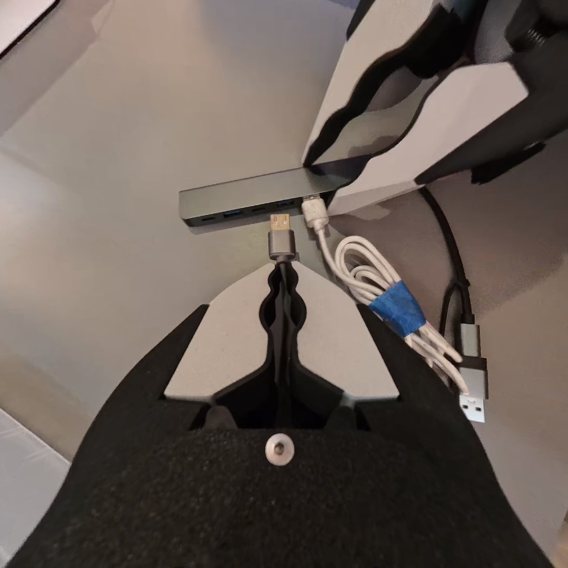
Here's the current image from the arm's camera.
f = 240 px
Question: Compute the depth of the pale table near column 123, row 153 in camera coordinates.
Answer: The camera is 188 millimeters from the pale table near column 123, row 153.

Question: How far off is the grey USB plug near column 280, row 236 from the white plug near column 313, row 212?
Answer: Roughly 29 millimeters in a straight line.

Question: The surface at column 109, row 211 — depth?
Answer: Maybe 179 millimeters.

